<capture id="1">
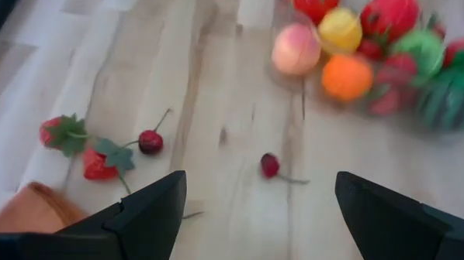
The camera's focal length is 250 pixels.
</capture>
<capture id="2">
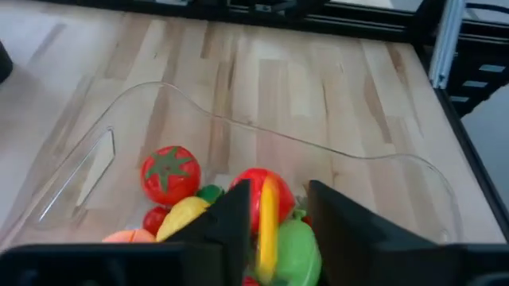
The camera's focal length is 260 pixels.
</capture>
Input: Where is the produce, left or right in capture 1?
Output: right
